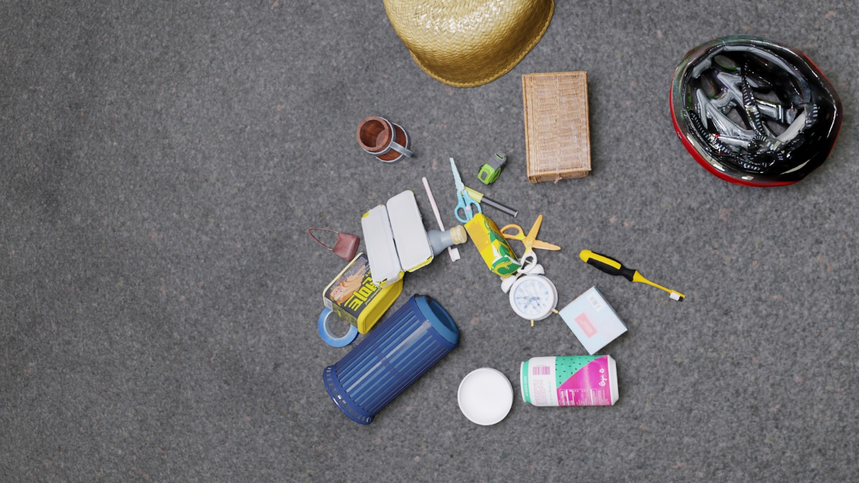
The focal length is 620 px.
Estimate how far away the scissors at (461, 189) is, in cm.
120.2
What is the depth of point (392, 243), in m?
1.18
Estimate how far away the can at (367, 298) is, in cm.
121.7
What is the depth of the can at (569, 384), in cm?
111.4
